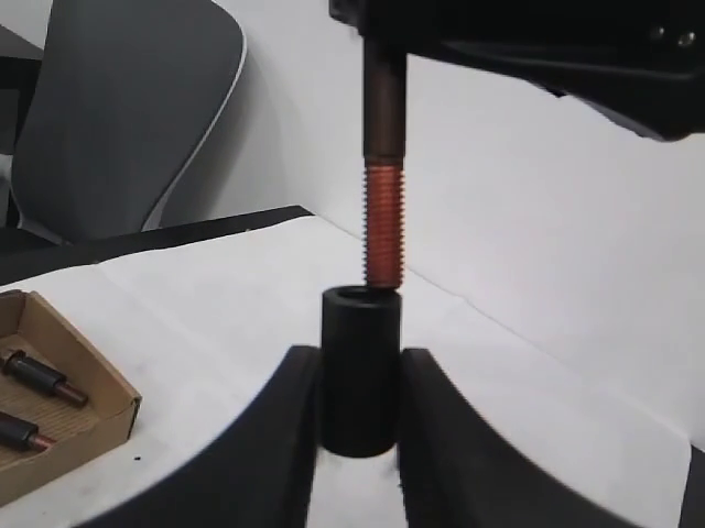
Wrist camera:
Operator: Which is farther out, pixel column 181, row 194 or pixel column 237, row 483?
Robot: pixel column 181, row 194
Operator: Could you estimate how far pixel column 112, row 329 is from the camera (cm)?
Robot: roughly 49.7 cm
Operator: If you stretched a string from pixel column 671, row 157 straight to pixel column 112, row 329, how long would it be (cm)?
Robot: roughly 60.1 cm
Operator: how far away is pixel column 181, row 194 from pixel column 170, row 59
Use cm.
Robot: roughly 26.8 cm
